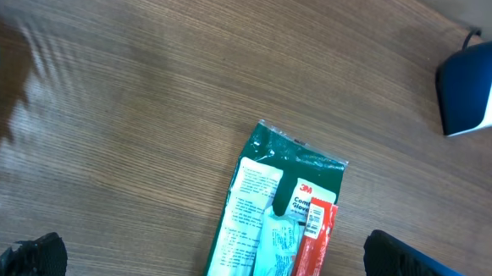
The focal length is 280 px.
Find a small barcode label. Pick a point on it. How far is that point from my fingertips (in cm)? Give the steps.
Where the fingertips would meet: at (219, 248), depth ≈ 9.5 cm
Small barcode label: at (316, 214), depth ≈ 31.9 cm
Ahead = object depth - fingertip depth = 31.9 - 9.5 = 22.4 cm
Right of the fingertips ≈ 11.0 cm
Down from the fingertips ≈ 4.1 cm
Distance = sqrt(ahead^2 + right^2 + down^2) = sqrt(22.4^2 + 11.0^2 + 4.1^2) = 25.3 cm
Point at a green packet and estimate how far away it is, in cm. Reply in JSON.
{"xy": [285, 173], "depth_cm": 31.5}
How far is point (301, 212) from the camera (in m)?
0.32
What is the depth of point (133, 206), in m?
0.28
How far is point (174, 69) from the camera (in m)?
0.30
